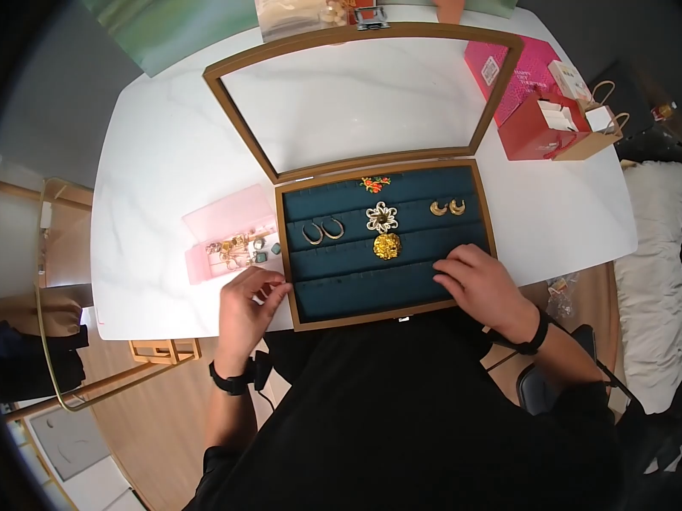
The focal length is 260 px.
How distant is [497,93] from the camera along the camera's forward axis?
254 millimetres

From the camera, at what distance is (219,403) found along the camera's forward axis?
321mm

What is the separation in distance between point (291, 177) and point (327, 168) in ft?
0.207

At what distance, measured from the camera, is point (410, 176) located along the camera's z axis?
0.419m

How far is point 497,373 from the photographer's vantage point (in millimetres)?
894

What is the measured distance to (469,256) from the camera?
12.85 inches

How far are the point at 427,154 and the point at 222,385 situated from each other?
0.489 metres

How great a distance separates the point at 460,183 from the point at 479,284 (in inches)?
7.76

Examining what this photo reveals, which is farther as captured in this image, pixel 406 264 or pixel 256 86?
pixel 256 86

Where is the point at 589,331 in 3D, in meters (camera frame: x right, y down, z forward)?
(0.888, 0.272, 0.590)

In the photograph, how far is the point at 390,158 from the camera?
41.0 centimetres

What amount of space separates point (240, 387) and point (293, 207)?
301 mm

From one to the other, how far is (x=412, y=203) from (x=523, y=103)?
27.9 centimetres

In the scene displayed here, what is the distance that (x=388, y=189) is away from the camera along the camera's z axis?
1.382 ft

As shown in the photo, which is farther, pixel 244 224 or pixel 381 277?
pixel 244 224

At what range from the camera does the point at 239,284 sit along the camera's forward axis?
1.079ft

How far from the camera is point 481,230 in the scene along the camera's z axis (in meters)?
0.393

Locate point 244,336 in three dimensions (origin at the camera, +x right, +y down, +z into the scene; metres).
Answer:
(-0.131, 0.107, 0.321)

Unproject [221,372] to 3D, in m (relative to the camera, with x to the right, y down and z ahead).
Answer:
(-0.177, 0.164, 0.322)

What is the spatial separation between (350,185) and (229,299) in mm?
261

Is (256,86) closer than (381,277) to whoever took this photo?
No
